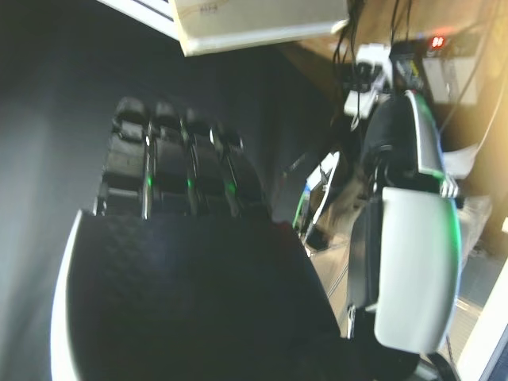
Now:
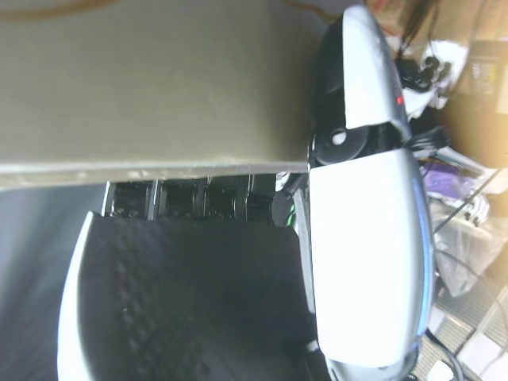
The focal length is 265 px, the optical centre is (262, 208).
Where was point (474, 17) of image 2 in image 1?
[390, 20]
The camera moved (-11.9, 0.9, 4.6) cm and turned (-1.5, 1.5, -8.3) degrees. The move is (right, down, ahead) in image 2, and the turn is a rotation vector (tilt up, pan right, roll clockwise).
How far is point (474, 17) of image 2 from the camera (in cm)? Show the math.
Match in image 1: (390, 20)
Lens distortion: too large to triangulate
Depth by eye ≈ 55.2 cm
